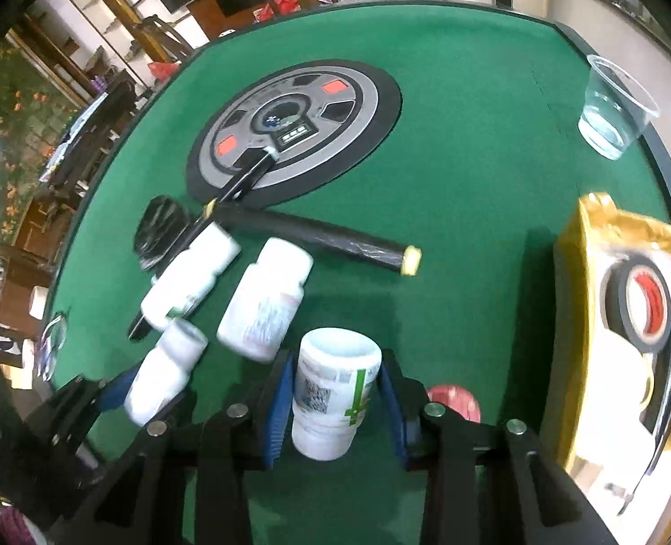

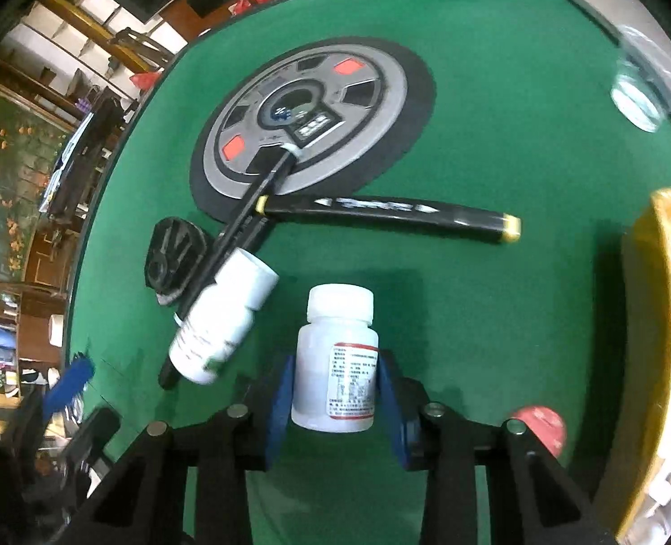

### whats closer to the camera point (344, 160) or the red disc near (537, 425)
The nearer one is the red disc near (537, 425).

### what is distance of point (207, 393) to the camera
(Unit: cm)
The depth is 16.3 cm.

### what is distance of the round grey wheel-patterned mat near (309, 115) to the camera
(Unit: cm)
19.1 cm, roughly.

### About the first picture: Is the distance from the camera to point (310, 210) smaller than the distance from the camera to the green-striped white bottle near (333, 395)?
No

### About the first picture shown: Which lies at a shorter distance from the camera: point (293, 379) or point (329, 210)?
It's point (293, 379).

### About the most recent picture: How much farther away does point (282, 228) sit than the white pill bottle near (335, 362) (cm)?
Close to 7.3 cm.

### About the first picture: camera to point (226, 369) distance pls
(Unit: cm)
Roughly 16.2 cm.

